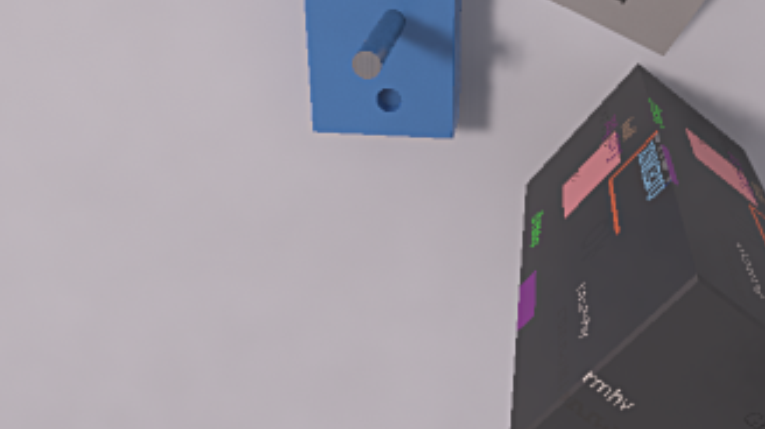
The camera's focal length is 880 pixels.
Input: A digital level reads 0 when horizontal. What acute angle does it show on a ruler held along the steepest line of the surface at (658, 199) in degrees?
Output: roughly 90°
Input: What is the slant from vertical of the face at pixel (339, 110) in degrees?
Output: roughly 90°
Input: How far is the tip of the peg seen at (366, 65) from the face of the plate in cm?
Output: roughly 4 centimeters
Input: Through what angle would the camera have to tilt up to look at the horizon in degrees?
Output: roughly 60°
